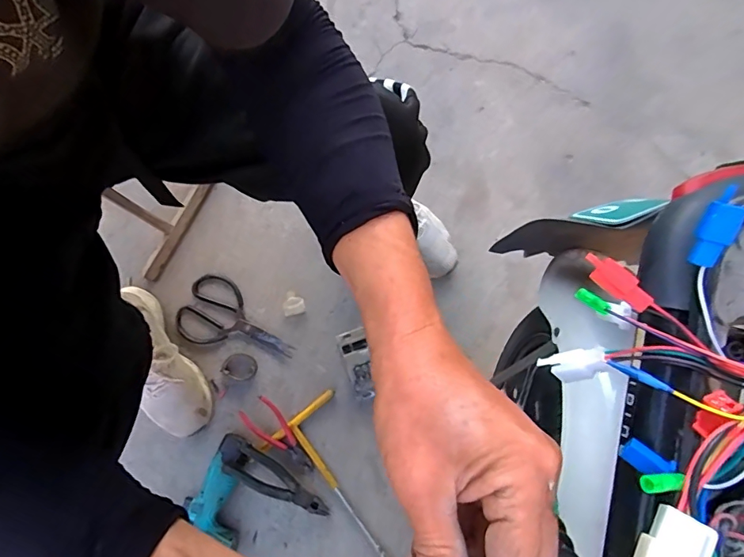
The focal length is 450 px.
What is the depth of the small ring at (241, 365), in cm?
79.6
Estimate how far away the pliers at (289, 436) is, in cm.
77.2
